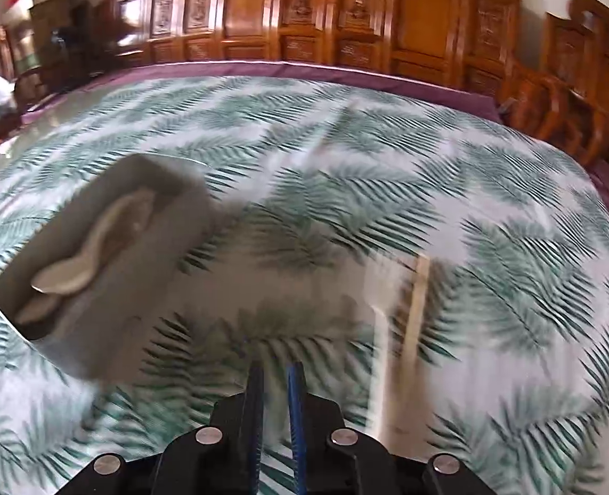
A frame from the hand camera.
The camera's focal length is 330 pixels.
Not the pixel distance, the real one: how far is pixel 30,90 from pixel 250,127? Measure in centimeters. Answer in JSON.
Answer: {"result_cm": 163.8}
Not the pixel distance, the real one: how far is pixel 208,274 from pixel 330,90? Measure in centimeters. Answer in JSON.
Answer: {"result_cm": 46.5}
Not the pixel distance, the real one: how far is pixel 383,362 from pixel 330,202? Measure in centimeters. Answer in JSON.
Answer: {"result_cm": 17.2}
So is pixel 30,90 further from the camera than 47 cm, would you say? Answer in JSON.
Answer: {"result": true}
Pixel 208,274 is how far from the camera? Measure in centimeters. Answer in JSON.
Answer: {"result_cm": 25.9}
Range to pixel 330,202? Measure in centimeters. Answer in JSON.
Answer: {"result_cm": 32.6}
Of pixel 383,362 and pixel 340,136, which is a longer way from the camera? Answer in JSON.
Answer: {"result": "pixel 340,136"}
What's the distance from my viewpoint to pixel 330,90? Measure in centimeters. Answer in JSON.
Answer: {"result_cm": 57.1}
